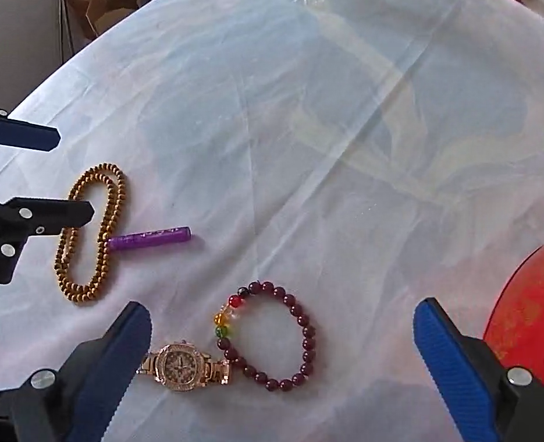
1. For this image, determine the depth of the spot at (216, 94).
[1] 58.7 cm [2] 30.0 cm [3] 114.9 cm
[2] 30.0 cm
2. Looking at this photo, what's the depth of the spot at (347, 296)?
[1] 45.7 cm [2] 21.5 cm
[2] 21.5 cm
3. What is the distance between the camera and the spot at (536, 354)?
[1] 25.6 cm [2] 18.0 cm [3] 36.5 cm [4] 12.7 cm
[4] 12.7 cm
